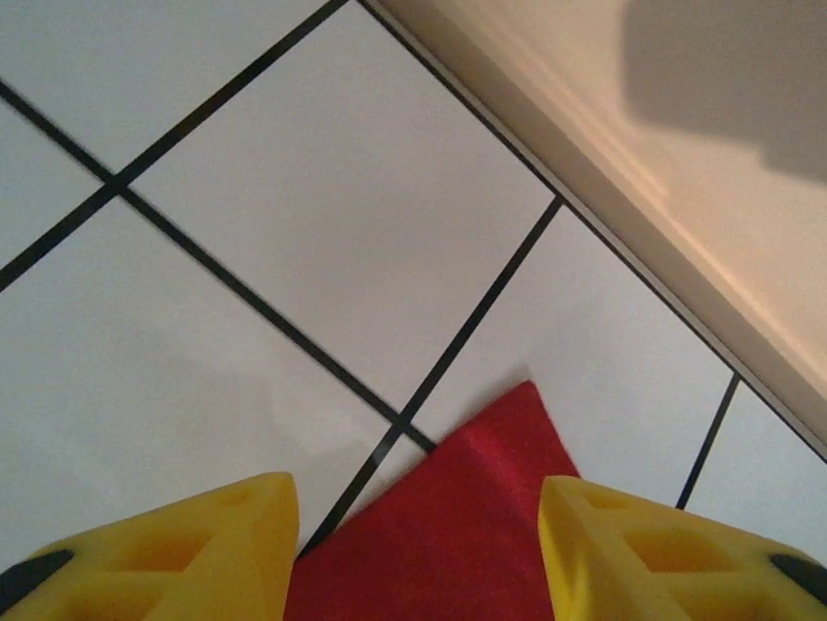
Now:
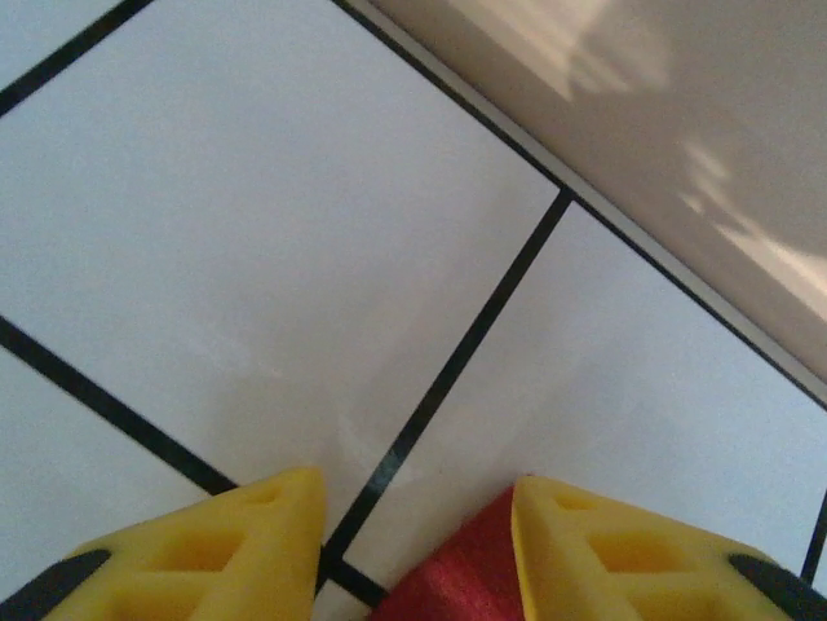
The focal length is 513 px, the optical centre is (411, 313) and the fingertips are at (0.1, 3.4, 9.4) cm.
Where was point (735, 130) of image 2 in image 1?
[670, 163]
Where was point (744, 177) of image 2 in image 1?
[677, 198]
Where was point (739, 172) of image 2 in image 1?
[673, 193]
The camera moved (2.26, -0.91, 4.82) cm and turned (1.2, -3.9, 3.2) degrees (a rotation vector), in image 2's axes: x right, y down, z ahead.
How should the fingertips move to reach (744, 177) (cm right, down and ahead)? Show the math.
Same point in image 1: (677, 198)
Lens distortion: small
Corrected for the turn = (677, 198) rotated by (-1.2, 3.9, -3.2) degrees = (715, 189)
Disparity in x = 715 - 744 = -29 px
Pixels from centre = 715 - 411 = 304 px
Depth = (focal length × move right - pixels from centre × move ahead) / disparity = (513 × 2.26 - 304 × 4.82) / (-29) = (1159.38 - 1465.28) / (-29) = -305.9 / (-29) = 10.5 cm
Right of the camera ≈ 7.0 cm
Down from the camera ≈ -2.8 cm
From the fingertips = (right, down, depth) - fingertips = (7.0, -2.8, 10.5) - (0.1, 3.4, 9.4) = (6.9, -6.2, 1.1) cm
If I closed now, would that point be between the fingertips? no
